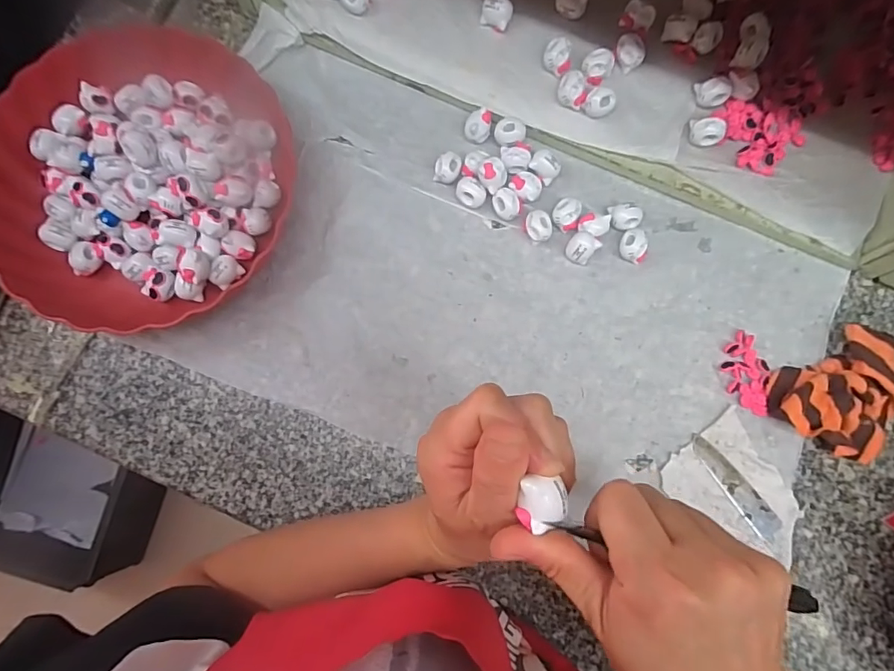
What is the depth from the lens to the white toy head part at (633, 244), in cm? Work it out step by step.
Edge pixels: (635, 228), (635, 264)
Physical span across the view: about 3.0 cm
Span in the image = 264 - 228 = 36 px
Focal length: about 480 px
Distance = focal length * physical span / span in the image = 480 * 3.0 / 36 = 40.0 cm
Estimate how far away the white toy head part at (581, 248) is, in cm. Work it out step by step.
Edge pixels: (592, 235), (569, 261)
Physical span across the view: about 2.8 cm
Span in the image = sqrt((592 - 569)^2 + (261 - 235)^2) = 35 px
Distance = focal length * physical span / span in the image = 480 * 2.8 / 35 = 38.4 cm
